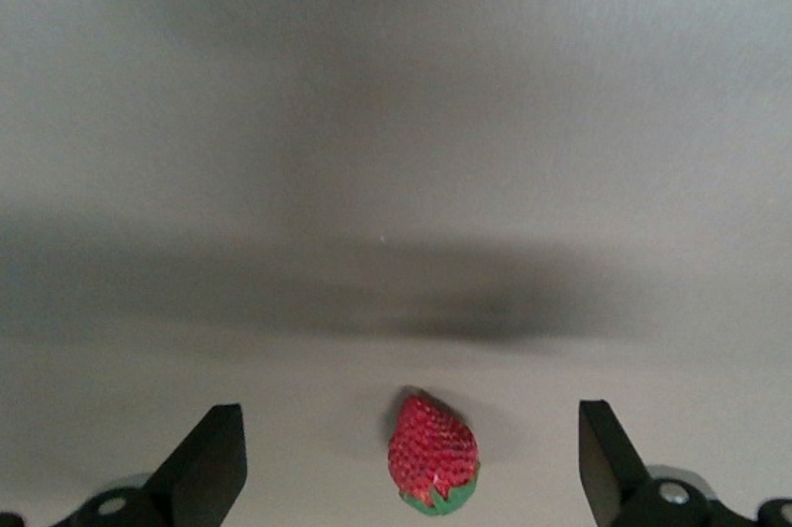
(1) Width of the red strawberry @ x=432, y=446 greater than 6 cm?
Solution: nope
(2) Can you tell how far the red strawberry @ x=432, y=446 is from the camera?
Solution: 19.0 cm
